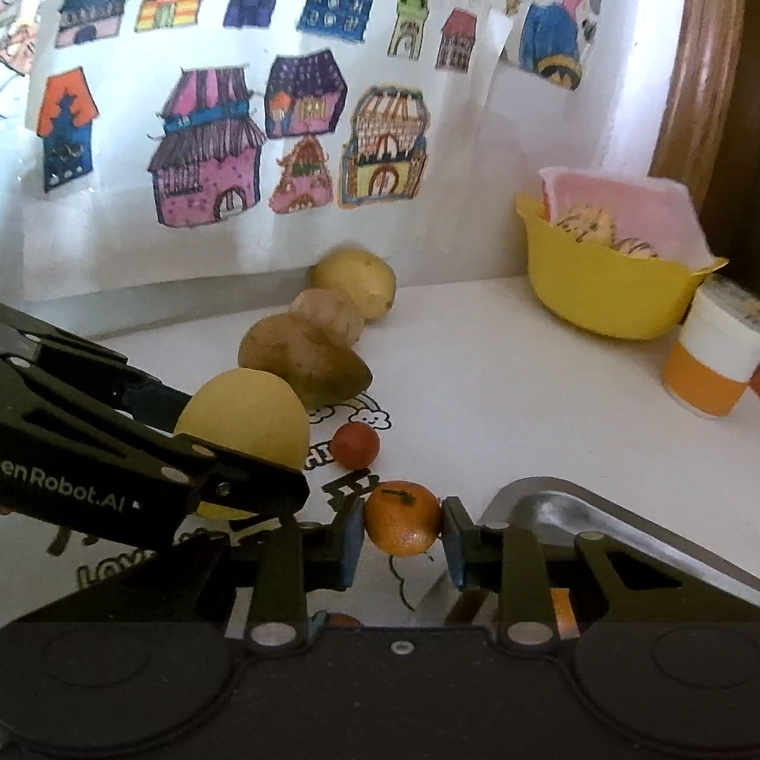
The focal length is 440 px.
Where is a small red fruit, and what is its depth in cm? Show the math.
Pixel: (355, 446)
Edges: (341, 467), (368, 425)
Size in pixels = sqrt((368 - 341)^2 + (467 - 425)^2) = 50 px
Physical size ≈ 2.5 cm
Depth = focal length * physical size / size in pixels = 440 * 2.5 / 50 = 22.0 cm
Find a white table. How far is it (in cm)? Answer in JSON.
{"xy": [543, 375], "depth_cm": 31.9}
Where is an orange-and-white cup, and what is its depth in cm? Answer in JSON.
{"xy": [707, 369], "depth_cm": 29.2}
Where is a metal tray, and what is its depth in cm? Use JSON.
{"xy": [631, 527], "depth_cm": 19.3}
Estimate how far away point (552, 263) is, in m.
0.354
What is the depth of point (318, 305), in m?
0.263
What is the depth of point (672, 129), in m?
0.351
